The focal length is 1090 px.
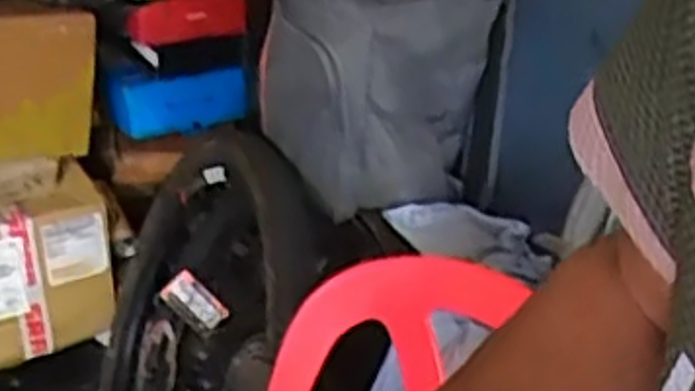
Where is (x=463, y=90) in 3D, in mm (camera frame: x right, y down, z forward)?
(152, -137, 1426)

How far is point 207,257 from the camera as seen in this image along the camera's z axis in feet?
5.909

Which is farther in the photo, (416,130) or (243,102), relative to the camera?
(243,102)

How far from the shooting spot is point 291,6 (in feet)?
4.307

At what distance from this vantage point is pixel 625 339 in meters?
0.424

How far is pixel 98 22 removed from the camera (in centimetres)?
175.9

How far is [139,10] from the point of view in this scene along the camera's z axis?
1762mm

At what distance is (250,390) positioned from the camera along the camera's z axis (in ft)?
4.775

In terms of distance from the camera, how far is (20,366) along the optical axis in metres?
1.879

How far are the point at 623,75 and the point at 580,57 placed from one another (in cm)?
106.1

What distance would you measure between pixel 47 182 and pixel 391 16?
2.512 feet

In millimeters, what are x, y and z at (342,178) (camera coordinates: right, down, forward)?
(-6, -21, 1367)

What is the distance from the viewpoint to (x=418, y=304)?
1.095m

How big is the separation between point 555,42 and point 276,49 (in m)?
0.354

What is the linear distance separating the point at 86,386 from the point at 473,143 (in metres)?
0.874

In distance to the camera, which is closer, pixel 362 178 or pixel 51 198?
pixel 362 178

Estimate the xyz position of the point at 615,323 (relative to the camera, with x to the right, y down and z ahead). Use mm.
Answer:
(106, 50, 428)

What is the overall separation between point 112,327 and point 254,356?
497 millimetres

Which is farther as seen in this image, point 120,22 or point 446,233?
point 120,22

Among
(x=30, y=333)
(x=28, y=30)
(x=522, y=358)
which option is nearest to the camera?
(x=522, y=358)

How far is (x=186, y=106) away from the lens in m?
1.913

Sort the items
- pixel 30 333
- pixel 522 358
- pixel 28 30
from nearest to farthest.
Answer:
pixel 522 358, pixel 28 30, pixel 30 333

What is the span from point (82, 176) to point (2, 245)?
0.173 meters
